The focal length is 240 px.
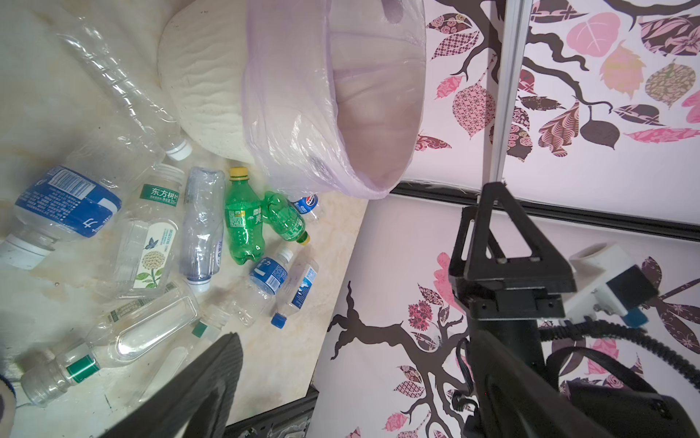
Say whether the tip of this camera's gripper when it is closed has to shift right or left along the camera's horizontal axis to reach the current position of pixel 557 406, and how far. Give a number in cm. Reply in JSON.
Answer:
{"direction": "right", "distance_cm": 5.0}

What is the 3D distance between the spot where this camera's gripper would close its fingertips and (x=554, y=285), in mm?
158

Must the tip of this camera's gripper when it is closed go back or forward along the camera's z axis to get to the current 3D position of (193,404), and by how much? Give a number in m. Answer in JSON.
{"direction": "back", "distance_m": 0.022}

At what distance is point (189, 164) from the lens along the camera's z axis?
38.1 centimetres

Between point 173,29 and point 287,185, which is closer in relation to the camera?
point 287,185

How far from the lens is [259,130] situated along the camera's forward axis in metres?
0.220

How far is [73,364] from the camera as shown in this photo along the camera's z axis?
27.7 centimetres

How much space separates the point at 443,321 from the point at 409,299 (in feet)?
0.396

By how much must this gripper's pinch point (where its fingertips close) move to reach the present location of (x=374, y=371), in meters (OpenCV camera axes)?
(0.068, 0.439, 0.691)

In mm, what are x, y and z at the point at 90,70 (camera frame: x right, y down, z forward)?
(-302, -147, 279)

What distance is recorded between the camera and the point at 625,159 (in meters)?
0.508

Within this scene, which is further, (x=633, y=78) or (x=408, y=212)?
(x=408, y=212)

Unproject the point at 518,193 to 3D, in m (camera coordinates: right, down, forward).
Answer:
(0.510, -0.042, 0.759)

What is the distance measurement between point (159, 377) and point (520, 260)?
0.532m

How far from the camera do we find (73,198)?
0.242 m

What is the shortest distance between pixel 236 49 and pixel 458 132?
0.556m

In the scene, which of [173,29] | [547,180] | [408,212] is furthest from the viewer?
[408,212]

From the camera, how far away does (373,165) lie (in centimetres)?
38.1

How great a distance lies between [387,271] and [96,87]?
812 millimetres

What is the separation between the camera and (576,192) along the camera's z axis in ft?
2.152

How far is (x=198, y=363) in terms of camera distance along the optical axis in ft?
0.249

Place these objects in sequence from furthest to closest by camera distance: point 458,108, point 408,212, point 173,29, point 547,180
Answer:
point 408,212 → point 547,180 → point 458,108 → point 173,29

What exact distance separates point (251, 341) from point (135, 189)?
0.374 metres

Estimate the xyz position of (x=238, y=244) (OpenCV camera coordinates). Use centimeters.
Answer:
(-20.5, 5.9, 43.2)

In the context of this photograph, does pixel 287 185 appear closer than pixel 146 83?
Yes

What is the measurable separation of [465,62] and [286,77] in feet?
1.337

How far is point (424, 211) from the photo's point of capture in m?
0.914
